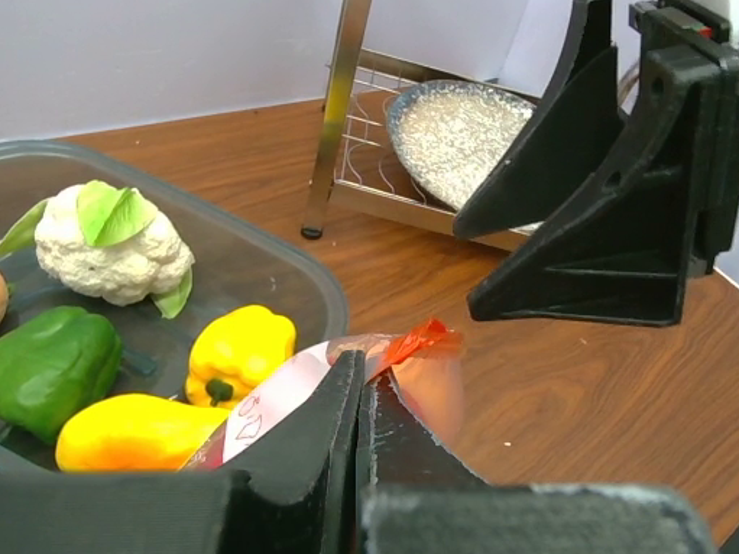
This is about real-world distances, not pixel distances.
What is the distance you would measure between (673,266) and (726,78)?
0.070 meters

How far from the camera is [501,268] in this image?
0.724 feet

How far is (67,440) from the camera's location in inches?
14.32

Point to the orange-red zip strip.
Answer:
(420, 342)

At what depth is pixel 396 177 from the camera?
641 mm

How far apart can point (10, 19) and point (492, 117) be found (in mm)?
543

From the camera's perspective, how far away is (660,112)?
0.165m

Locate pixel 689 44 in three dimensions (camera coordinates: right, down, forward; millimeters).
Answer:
(98, -71, 166)

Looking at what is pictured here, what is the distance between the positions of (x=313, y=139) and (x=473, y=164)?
212mm

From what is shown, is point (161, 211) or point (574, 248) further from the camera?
point (161, 211)

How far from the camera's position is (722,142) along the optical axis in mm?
164

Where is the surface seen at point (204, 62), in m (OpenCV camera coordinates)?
(-0.197, -0.256, 0.679)

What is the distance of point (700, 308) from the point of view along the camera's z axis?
25.69 inches

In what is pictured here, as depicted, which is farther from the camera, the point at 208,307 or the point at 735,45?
the point at 208,307

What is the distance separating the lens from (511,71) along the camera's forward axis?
98.4 centimetres

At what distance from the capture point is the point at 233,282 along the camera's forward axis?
1.689 ft

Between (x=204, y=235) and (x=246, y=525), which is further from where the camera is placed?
(x=204, y=235)

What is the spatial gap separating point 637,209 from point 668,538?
18.0 centimetres
